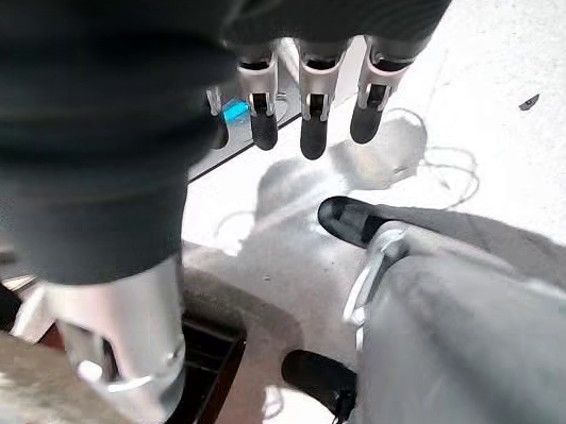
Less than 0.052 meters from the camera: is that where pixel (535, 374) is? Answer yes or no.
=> no
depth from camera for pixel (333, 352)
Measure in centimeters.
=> Pixel (333, 352) appears at a camera distance of 60.7 centimeters.
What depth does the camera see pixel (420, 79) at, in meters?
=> The z-distance from the camera to pixel (420, 79) is 0.555 meters.
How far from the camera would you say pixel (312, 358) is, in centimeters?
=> The range from the camera to pixel (312, 358) is 58.8 centimeters.
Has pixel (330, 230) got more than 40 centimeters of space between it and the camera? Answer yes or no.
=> yes
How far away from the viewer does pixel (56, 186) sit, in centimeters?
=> In camera coordinates, pixel (56, 186) has a depth of 5.6 centimeters.
